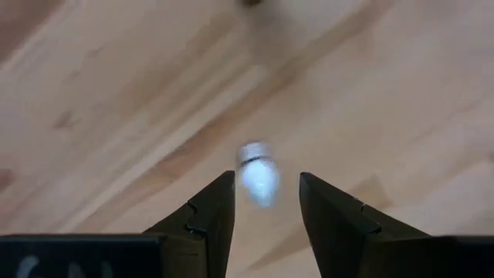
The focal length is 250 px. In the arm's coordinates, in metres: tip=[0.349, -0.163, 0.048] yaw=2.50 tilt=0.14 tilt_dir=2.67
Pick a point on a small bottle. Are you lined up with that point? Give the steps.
Small bottle: pixel (259, 174)
Spot straight below the gripper: (266, 172)
Error right in the picture ≈ -0.003 m
Error up in the picture ≈ -0.001 m
Picture right, in the arm's axes = (cos(yaw), sin(yaw)) = (cos(2.50), sin(2.50)) = (-0.801, 0.598)
Picture up, in the arm's axes = (-sin(yaw), cos(yaw)) = (-0.598, -0.801)
Move = error right × picture right + error up × picture up = -0.003 × (-0.801, 0.598) + (-0.001) × (-0.598, -0.801) = (0.003, -0.001) m
Goal = tip + move = (0.349, -0.163) + (0.003, -0.001) = (0.352, -0.164) m
Distance to move = √(0.003² + (-0.001)²) = 0.003 m
Lined up (within 0.02 m)? 0.003 < 0.02, so yes
